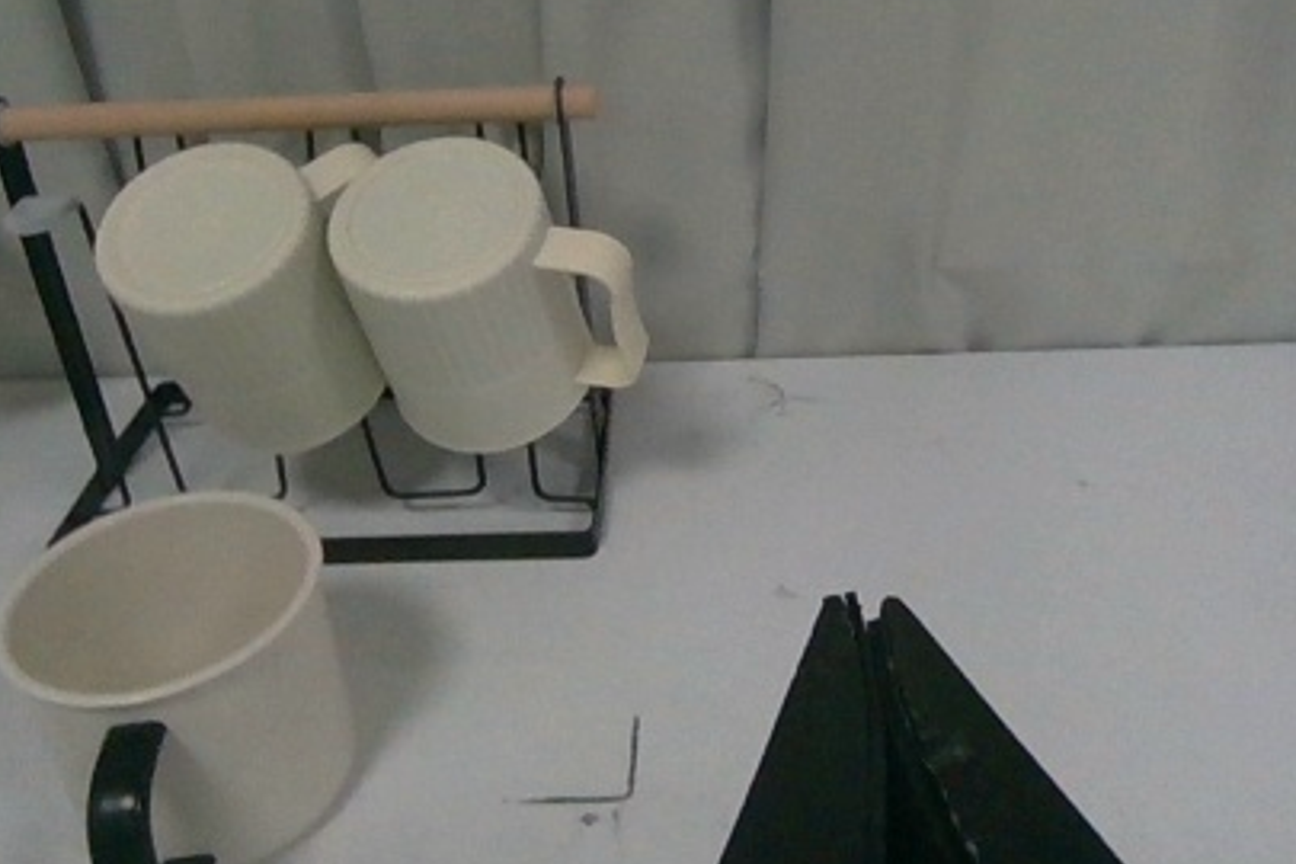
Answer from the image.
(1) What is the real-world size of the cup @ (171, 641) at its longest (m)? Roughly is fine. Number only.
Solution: 0.12
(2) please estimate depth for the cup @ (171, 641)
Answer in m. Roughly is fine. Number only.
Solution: 0.44
